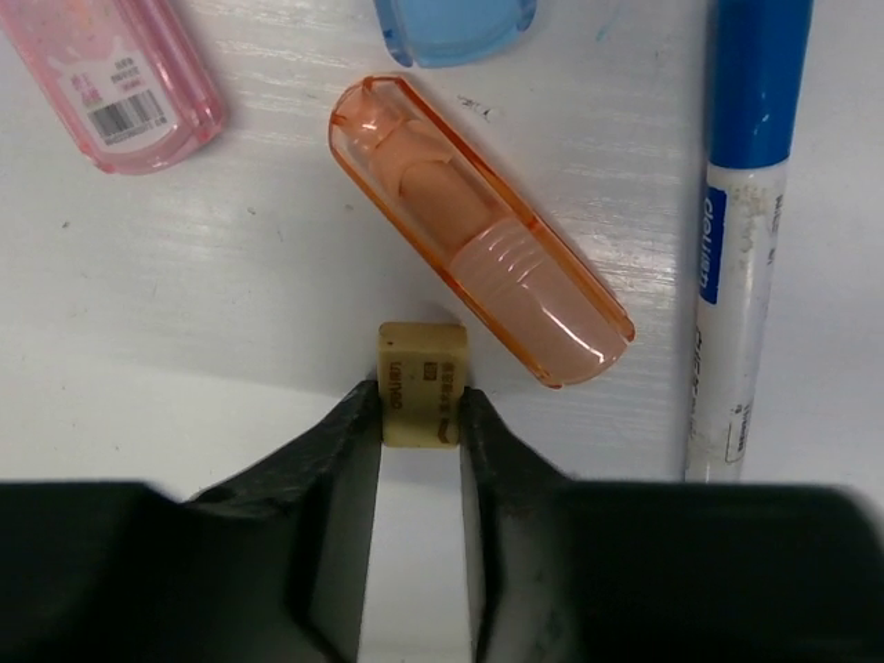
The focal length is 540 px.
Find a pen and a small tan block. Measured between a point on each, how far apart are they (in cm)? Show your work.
Pen: at (760, 33), depth ≈ 9.4 cm
Small tan block: at (421, 358), depth ≈ 13.0 cm
Offset in the image plane ≈ 8.4 cm
Depth offset = 13.0 − 9.4 = 3.6 cm
Straight-line distance = √(offset in the image plane² + depth offset²) = √(8.4² + 3.6²) = 9.1 cm
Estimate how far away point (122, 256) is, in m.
0.125
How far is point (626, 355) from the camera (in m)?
0.144
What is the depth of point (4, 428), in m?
0.153
